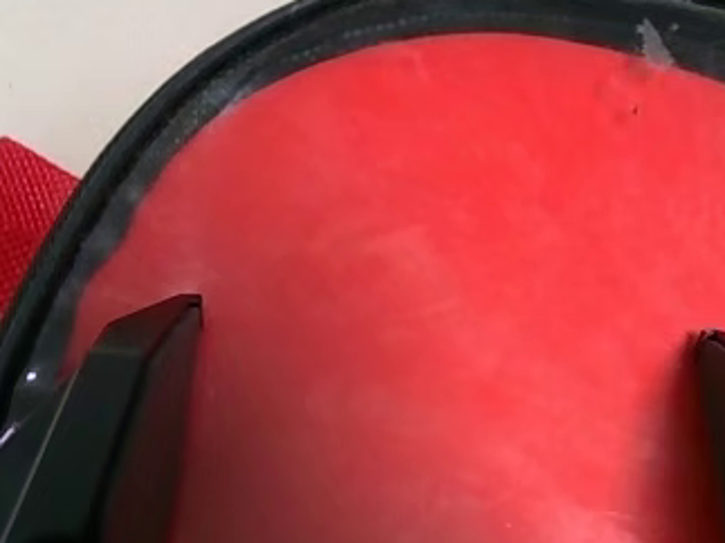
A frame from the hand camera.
Next: the point at (685, 93) or the point at (506, 512), which is closer to the camera? Tell me briefly. The point at (506, 512) is closest.
please estimate depth for the point at (398, 281)
Tell me briefly. The camera is 12.8 cm from the point at (398, 281).
distance from camera to the ping-pong paddle at pixel (555, 411)? Tell me briefly. It's roughly 12.1 cm from the lens.
depth from camera for the red-and-black paddle-shaped fabric case at pixel (555, 364)
Tell me briefly. Roughly 12.5 cm.
